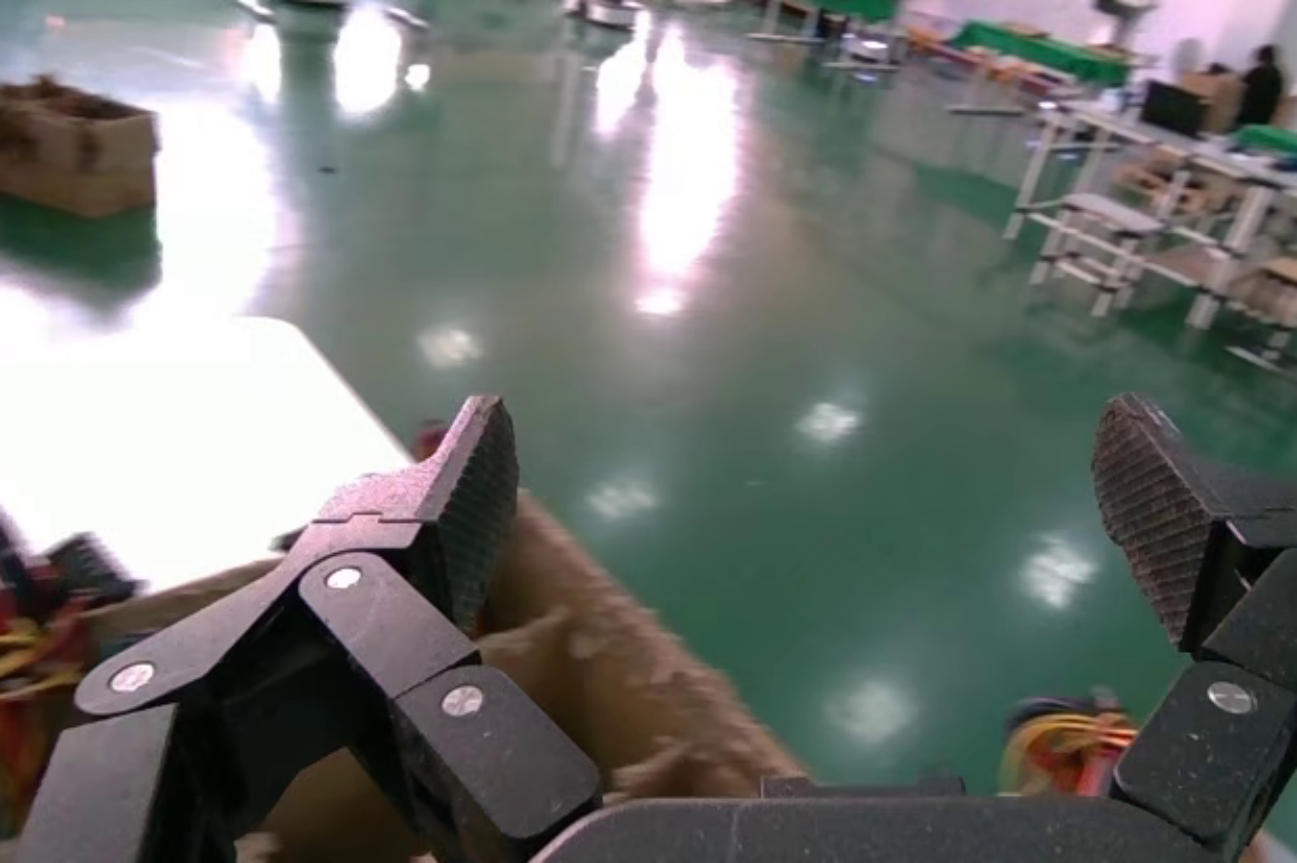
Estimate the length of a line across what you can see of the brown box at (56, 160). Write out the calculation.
Real size ≈ 37.3 cm
Edges: (44, 208), (76, 89)
Apparent size = √((76 - 44)² + (208 - 89)²) = 123 px
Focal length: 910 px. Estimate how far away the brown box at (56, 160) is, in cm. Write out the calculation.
Distance = focal length × real size / apparent size = 910 × 37.3 / 123 = 276.0 cm
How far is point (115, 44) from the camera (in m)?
4.098
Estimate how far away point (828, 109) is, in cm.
639.7
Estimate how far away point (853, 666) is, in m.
1.925
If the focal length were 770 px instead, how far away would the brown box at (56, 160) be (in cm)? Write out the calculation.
Distance = focal length × real size / apparent size = 770 × 37.3 / 123 = 233.5 cm
